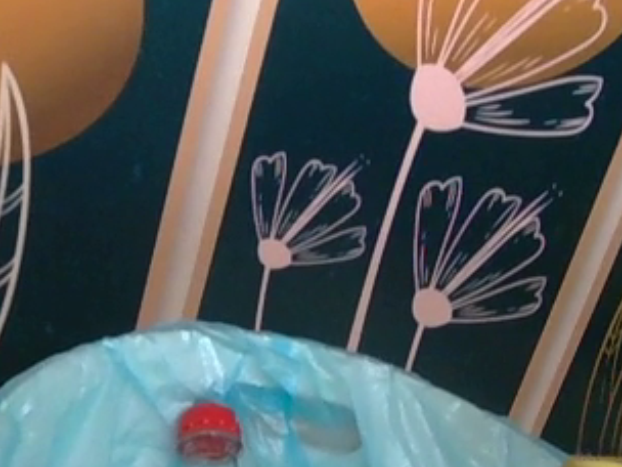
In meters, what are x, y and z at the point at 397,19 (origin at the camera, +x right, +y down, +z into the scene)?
(0.058, -0.145, 0.559)

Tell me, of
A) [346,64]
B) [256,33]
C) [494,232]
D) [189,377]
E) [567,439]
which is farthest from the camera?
[567,439]

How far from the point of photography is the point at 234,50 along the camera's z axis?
522mm

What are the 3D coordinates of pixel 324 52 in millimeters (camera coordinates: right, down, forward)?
(8, -121, 547)

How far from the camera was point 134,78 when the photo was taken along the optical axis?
503 millimetres

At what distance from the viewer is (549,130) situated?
64.5 cm

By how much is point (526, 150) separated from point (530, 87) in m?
0.049

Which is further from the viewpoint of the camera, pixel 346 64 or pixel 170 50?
pixel 346 64

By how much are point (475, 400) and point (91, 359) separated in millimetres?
458

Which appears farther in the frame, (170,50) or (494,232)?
(494,232)

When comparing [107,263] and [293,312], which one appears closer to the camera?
[107,263]

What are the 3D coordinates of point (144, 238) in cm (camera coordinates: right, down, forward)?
(-11.5, 0.4, 54.8)

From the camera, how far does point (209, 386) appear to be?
397 millimetres

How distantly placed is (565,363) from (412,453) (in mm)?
385

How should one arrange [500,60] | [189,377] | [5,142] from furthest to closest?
[500,60], [5,142], [189,377]

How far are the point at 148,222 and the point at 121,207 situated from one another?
22 mm

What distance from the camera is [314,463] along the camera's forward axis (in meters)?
0.410

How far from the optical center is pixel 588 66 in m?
0.635

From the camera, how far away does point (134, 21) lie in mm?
489

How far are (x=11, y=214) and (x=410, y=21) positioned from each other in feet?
0.977

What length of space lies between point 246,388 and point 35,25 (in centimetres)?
25.0

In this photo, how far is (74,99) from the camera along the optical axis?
49.3cm

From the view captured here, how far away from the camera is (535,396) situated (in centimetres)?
75.2
